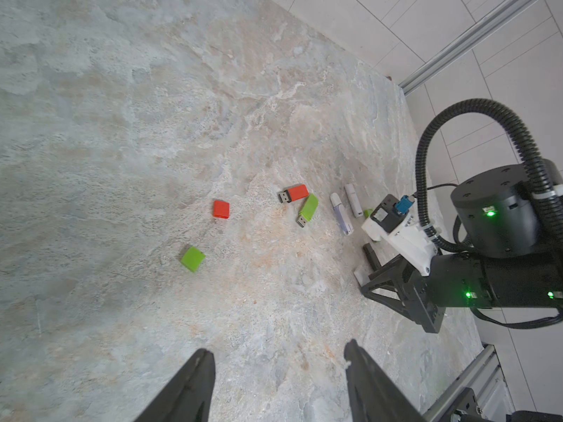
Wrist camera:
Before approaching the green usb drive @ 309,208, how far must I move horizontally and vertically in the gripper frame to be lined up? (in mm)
38mm to the right; 46mm down.
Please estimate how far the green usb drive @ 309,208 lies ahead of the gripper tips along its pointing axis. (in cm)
About 23.9cm.
